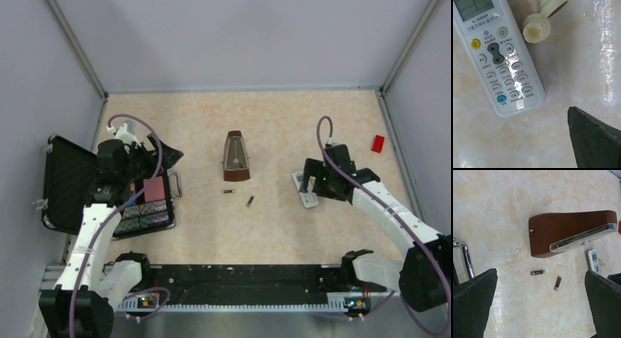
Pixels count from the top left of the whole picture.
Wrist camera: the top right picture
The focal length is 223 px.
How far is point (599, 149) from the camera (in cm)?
9.9
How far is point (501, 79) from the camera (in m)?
0.193
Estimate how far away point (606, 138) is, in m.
0.092
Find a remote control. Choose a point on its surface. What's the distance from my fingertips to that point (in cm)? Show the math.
Where the fingertips would meet: pixel (502, 110), depth ≈ 14.9 cm
Remote control: pixel (491, 37), depth ≈ 18.2 cm
Forward = object depth - fingertip depth = 18.2 - 14.9 = 3.3 cm
Right of the fingertips ≈ -1.0 cm
Down from the fingertips ≈ -5.5 cm
Distance = sqrt(forward^2 + right^2 + down^2) = sqrt(3.3^2 + (-1.0)^2 + (-5.5)^2) = 6.5 cm
